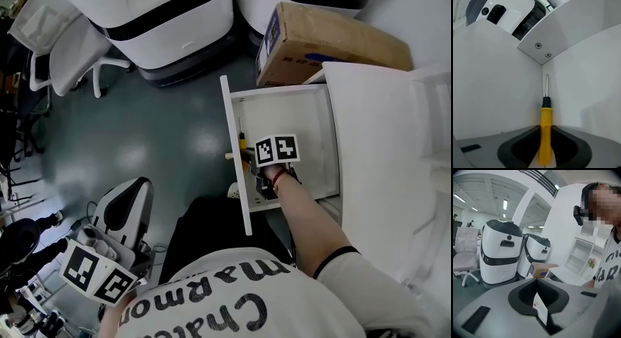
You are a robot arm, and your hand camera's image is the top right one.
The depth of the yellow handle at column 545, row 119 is 10.7 cm.
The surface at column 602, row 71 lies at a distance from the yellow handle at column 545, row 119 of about 11.8 cm.
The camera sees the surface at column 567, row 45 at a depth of 13.6 cm.
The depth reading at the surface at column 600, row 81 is 7.3 cm.
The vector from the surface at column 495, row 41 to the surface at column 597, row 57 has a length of 18.6 cm.
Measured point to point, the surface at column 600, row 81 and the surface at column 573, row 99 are 4.8 cm apart.
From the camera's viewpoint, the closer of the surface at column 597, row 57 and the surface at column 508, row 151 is the surface at column 508, row 151.
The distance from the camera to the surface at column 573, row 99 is 9.5 cm.
